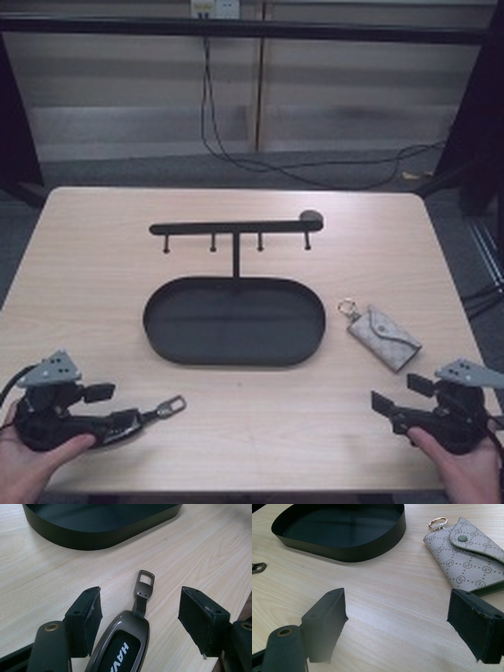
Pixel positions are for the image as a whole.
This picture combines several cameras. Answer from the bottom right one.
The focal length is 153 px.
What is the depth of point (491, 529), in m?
0.211
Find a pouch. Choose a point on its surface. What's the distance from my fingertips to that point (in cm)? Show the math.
Where the fingertips would meet: at (395, 596), depth ≈ 11.2 cm
Pouch: at (477, 561), depth ≈ 15.9 cm
Forward = object depth − fingertip depth = 15.9 − 11.2 = 4.7 cm
Right of the fingertips ≈ 9.0 cm
Down from the fingertips ≈ -3.4 cm
Straight-line distance = √(forward² + right² + down²) = √(4.7² + 9.0² + (-3.4)²) = 10.7 cm
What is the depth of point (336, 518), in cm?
32.8
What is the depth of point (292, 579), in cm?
24.4
